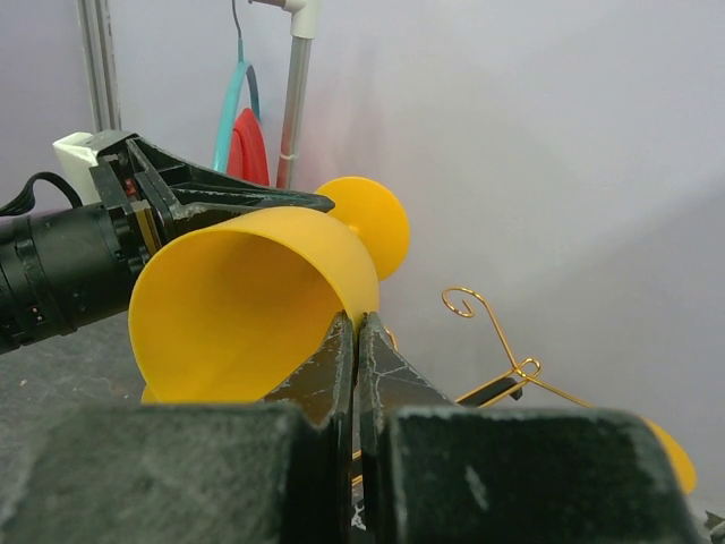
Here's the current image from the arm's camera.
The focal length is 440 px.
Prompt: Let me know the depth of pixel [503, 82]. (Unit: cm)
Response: 49.8 centimetres

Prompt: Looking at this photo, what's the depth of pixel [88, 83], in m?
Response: 0.760 metres

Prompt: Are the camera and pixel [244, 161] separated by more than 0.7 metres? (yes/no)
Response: no

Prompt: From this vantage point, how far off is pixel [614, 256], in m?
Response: 0.530 metres

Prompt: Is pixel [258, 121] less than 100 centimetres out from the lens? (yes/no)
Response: yes

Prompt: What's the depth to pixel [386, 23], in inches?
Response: 20.6 inches

